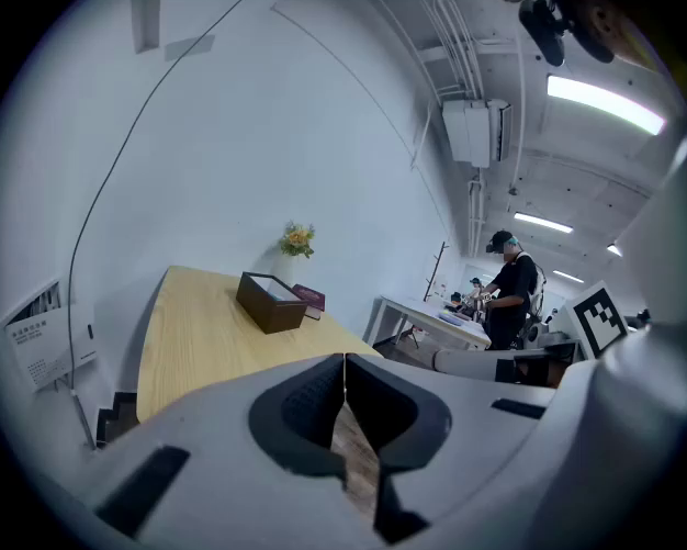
How far would I have to move to get from the point at (337, 202) to the point at (246, 279) in a straight line?
1) 22.3 cm 2) 68.2 cm 3) 39.0 cm
=> 2
In three-dimensional space, how far apart are the point at (209, 361) and the point at (193, 217)?
1) 25.4 cm 2) 110.2 cm 3) 53.0 cm 4) 229.4 cm
=> 3
Using depth, how far is the point at (204, 264) from the point at (315, 246)?
1) 30.5 cm 2) 97.6 cm 3) 54.6 cm 4) 174.6 cm
=> 3
Need depth of the point at (246, 279) from the camera.
1) 45.8 cm 2) 86.8 cm
=> 1
Tell me how far into the scene the point at (193, 217) sits, measured from the camera.
1) 25.9 cm 2) 46.5 cm 3) 83.3 cm 4) 14.5 cm
=> 2
What's the front-to-back distance from the point at (209, 361) to the point at (315, 246), relative to the camera?
1) 15.0 cm 2) 67.1 cm 3) 40.7 cm 4) 24.7 cm
=> 2
Note to self: check how much farther the point at (337, 202) is from the camera than the point at (204, 264).
1) 21.4 cm 2) 37.4 cm
=> 2
